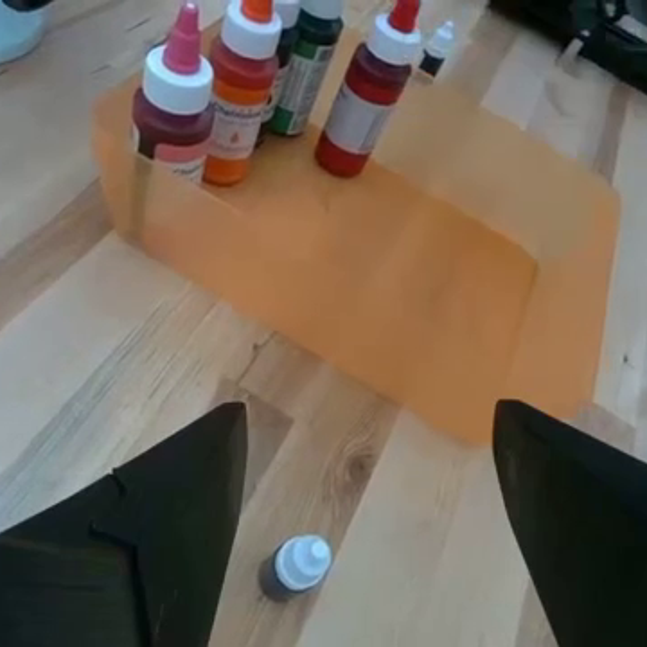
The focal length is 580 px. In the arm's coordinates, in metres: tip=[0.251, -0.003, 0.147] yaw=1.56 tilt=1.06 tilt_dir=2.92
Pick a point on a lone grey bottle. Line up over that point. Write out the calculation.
Lone grey bottle: pixel (297, 567)
Going straight down, the gripper lands at: (207, 611)
Offset right in the picture ≈ 0.023 m
Offset up in the picture ≈ 0.008 m
Picture right, in the arm's axes = (cos(yaw), sin(yaw)) = (cos(1.56), sin(1.56)) = (0.011, 1.000)
Picture up, in the arm's axes = (-sin(yaw), cos(yaw)) = (-1.000, 0.011)
Move = offset right × picture right + offset up × picture up = 0.023 × (0.011, 1.000) + 0.008 × (-1.000, 0.011) = (-0.008, 0.023) m
Target = tip + move = (0.251, -0.003) + (-0.008, 0.023) = (0.243, 0.020) m
Distance to move = √((-0.008)² + 0.023²) = 0.024 m
Already lined up (within 0.02 m)? 0.024 ≥ 0.02, so no
